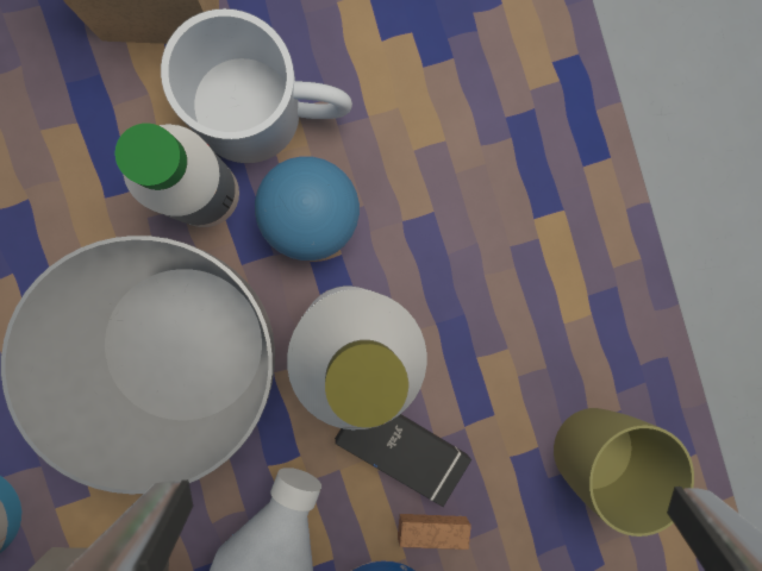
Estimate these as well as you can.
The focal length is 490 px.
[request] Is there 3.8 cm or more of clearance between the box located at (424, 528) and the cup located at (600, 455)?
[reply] yes
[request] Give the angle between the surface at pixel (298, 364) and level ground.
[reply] around 61 degrees
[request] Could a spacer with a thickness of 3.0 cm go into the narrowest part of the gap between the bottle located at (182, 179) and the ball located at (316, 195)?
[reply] no
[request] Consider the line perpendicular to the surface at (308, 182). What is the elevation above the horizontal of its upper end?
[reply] around 69 degrees
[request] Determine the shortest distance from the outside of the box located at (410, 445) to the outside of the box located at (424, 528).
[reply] around 1.2 cm
